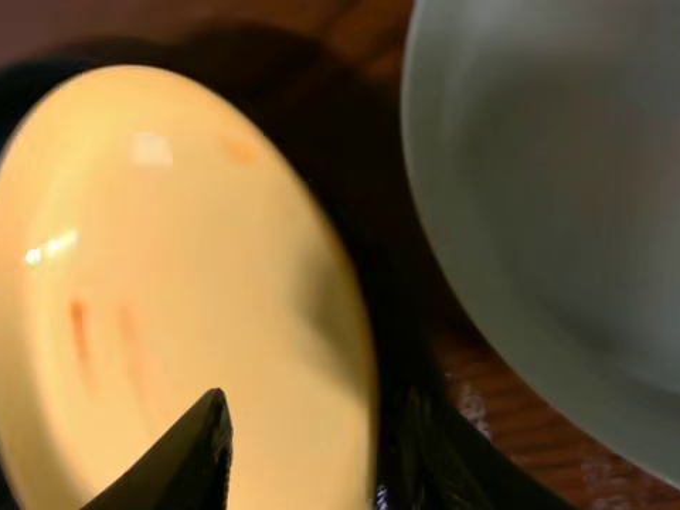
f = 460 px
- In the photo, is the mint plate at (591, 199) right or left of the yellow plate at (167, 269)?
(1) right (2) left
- (1) right
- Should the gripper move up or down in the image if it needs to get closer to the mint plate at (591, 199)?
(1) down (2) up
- (2) up
